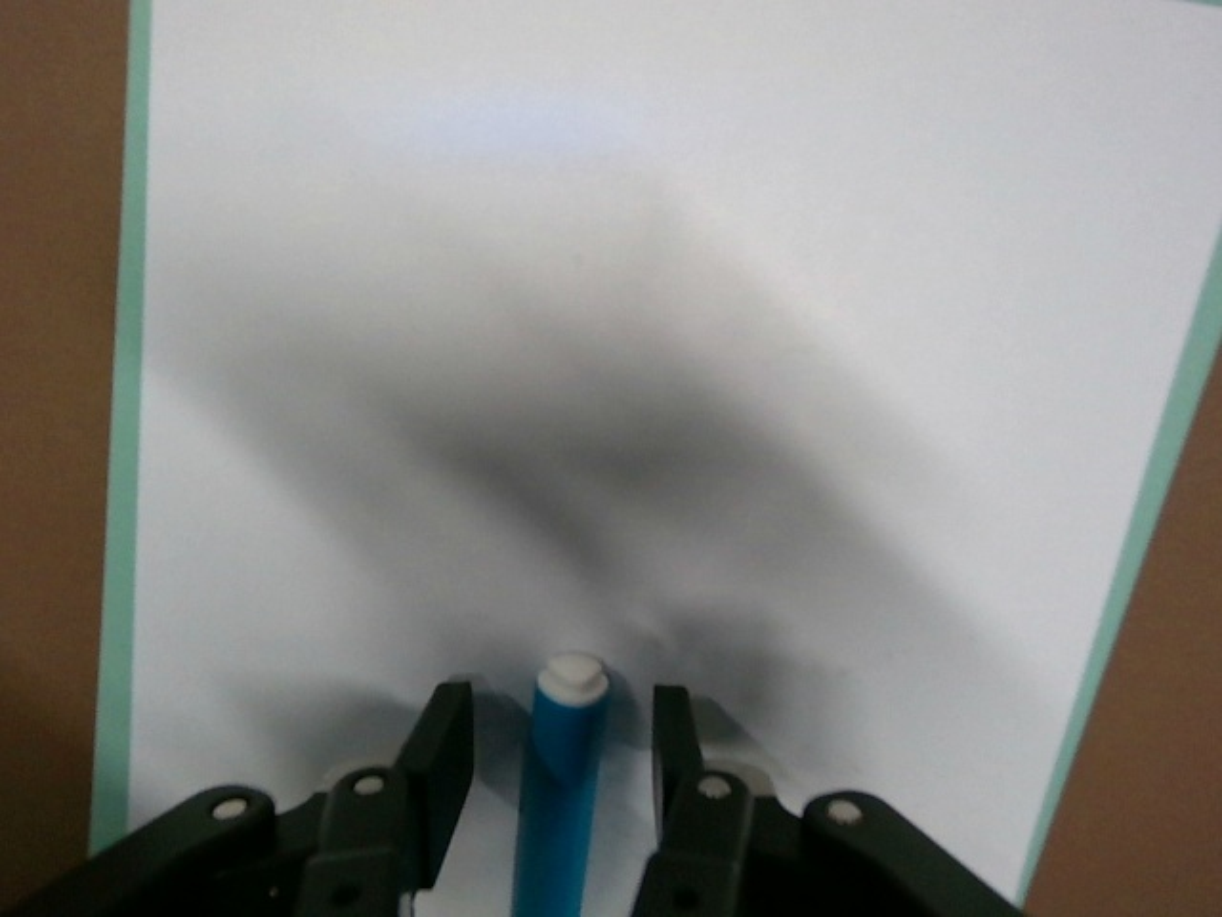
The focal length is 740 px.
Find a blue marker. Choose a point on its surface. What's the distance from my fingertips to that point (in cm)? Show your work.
Where the fingertips would meet: at (566, 731), depth ≈ 16.4 cm
Blue marker: at (566, 801), depth ≈ 15.5 cm
Forward = object depth - fingertip depth = 15.5 - 16.4 = -0.9 cm
Right of the fingertips ≈ 0.0 cm
Down from the fingertips ≈ 1.2 cm
Straight-line distance = √(forward² + right² + down²) = √((-0.9)² + 0.0² + 1.2²) = 1.5 cm
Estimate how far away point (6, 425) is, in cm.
15.7
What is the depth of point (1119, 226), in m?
0.144
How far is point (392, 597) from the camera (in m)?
0.161
